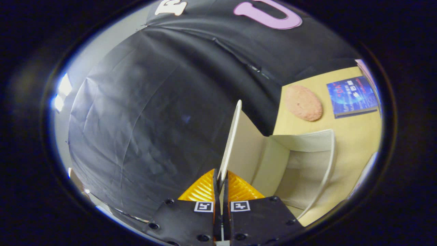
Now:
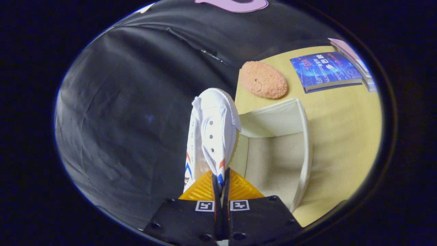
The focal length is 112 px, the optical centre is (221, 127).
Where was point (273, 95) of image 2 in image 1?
[310, 118]
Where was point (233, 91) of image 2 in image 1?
[276, 106]
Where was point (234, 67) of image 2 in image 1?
[277, 83]
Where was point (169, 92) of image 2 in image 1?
[223, 103]
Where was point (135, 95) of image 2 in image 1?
[192, 102]
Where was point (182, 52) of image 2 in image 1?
[232, 65]
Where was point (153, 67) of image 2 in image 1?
[208, 78]
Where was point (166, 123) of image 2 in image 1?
[219, 130]
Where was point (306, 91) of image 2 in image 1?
[335, 117]
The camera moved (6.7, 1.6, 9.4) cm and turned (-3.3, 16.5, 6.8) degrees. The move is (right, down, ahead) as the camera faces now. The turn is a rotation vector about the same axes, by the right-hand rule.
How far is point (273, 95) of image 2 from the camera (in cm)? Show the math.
Same point in image 1: (310, 118)
Lens distortion: too large to triangulate
Depth ≈ 28.7 cm
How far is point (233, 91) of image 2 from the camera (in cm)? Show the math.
Same point in image 1: (276, 106)
Lens distortion: too large to triangulate
Depth ≈ 66.1 cm
